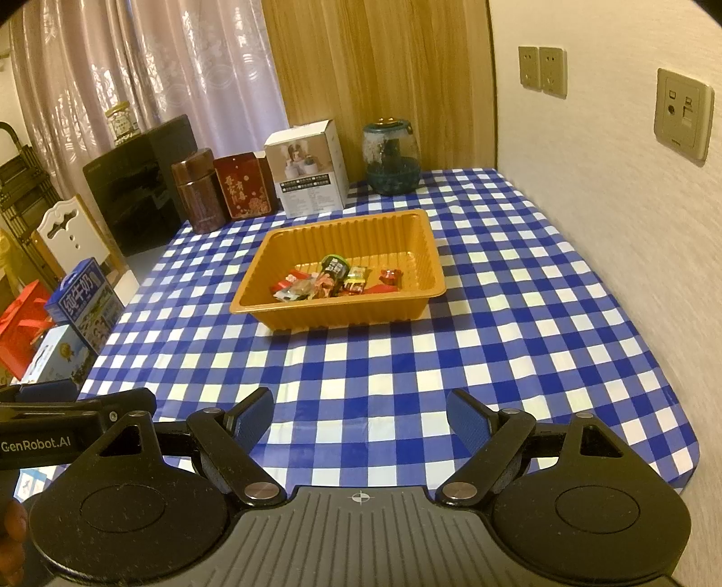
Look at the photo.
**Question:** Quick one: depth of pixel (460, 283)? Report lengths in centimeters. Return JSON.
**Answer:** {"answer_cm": 47.3}

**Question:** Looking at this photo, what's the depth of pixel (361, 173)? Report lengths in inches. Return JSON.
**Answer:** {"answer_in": 31.1}

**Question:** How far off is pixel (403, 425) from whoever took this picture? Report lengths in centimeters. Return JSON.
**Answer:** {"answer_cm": 32.8}

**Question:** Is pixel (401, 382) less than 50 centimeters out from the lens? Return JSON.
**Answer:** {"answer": true}

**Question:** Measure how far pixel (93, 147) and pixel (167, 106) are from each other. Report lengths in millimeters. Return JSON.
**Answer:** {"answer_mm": 547}

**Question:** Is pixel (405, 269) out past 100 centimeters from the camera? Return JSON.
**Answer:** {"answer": false}

